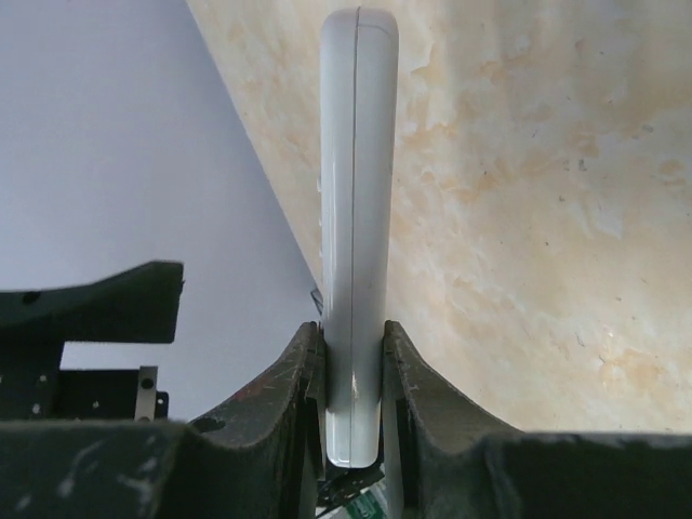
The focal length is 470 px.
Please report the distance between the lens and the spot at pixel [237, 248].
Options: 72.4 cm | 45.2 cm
72.4 cm
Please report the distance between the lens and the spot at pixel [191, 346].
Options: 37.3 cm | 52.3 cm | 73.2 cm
73.2 cm
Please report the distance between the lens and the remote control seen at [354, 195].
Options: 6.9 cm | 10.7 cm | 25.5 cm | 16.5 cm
10.7 cm
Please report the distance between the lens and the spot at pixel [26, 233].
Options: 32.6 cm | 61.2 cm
61.2 cm
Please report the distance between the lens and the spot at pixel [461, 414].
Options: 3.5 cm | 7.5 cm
7.5 cm
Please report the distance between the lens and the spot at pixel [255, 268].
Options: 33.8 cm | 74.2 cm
74.2 cm
